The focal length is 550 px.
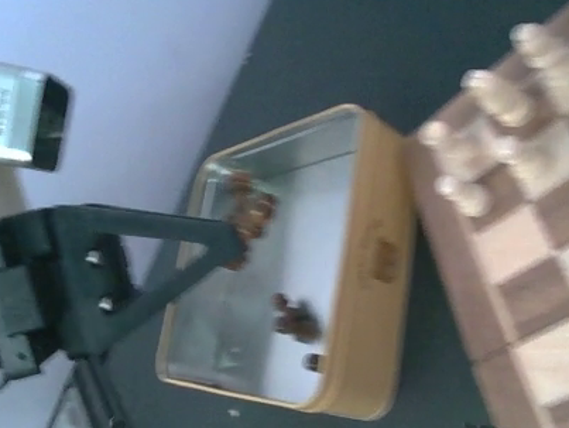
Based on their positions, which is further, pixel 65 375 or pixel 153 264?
pixel 65 375

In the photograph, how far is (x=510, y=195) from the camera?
269mm

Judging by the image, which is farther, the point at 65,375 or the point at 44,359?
the point at 65,375

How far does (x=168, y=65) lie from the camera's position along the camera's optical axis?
64.3 centimetres

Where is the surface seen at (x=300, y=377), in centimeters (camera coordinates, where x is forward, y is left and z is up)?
(37.1, -1.1, -11.2)

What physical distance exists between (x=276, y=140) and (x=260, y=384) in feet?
0.588

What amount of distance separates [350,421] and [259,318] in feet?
0.413

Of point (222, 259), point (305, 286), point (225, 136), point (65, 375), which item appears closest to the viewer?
point (222, 259)

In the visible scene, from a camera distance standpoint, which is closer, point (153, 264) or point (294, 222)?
point (294, 222)

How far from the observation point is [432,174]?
12.28 inches

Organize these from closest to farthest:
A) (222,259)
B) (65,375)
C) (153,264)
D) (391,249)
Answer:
(222,259) → (391,249) → (153,264) → (65,375)

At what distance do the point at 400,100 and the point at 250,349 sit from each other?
0.214m

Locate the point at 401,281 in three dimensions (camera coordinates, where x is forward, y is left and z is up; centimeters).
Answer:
(32.5, -6.9, -4.0)

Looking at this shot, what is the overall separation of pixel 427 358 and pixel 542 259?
9.0 cm

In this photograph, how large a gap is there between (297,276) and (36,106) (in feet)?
0.745

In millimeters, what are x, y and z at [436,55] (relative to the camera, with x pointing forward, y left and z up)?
(377, -101, 104)

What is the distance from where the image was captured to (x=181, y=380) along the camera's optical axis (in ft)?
1.326

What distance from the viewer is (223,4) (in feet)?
2.151

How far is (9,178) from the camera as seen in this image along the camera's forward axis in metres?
0.250

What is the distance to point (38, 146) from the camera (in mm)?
247

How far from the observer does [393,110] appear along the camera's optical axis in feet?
1.289

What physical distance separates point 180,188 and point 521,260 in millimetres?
501

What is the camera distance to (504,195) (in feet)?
0.890
